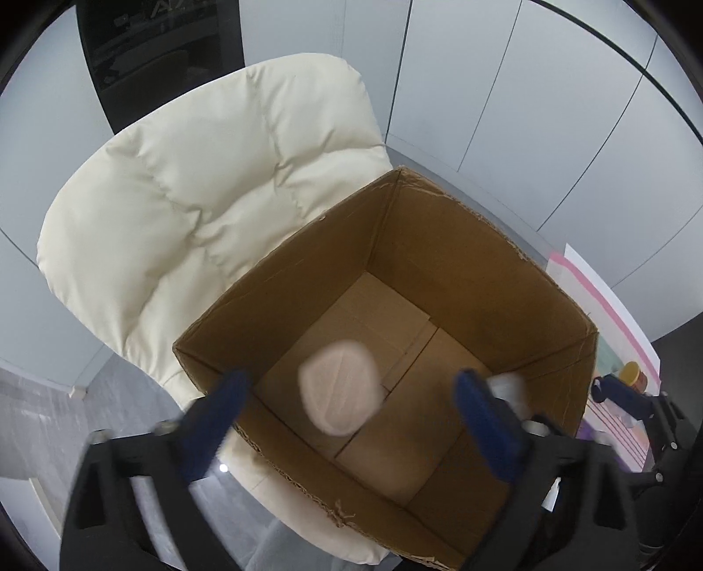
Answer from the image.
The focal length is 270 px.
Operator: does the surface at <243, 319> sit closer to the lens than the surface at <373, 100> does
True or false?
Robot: True
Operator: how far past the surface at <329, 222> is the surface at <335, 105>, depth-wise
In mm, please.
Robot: About 85mm
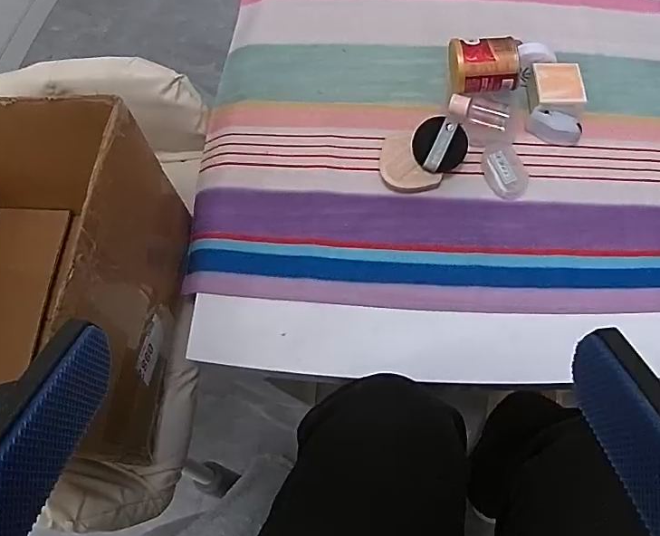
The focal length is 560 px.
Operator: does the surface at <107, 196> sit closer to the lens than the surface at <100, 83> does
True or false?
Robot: True
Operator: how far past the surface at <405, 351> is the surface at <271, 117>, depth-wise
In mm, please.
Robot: About 99mm
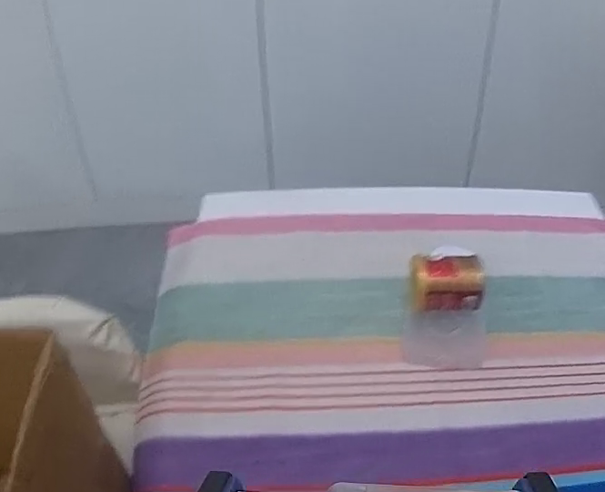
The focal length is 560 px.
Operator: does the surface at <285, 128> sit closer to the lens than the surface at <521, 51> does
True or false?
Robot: False
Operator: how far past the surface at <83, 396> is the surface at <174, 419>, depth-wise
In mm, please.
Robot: About 111mm
